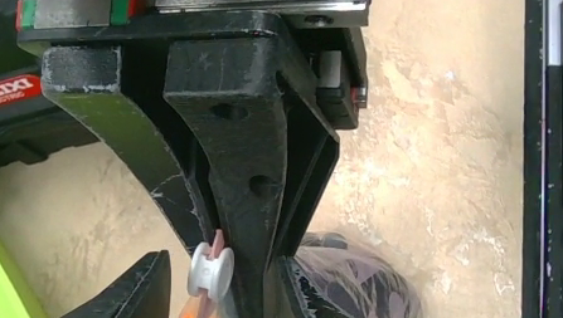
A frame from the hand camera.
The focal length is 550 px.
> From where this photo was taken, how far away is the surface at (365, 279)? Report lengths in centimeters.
28.5 cm
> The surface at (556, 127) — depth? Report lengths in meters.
0.457 m
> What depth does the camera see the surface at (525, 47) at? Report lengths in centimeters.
49.2 cm
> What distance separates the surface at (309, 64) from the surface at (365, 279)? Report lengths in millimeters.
164 mm
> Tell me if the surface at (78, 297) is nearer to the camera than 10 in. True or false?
false
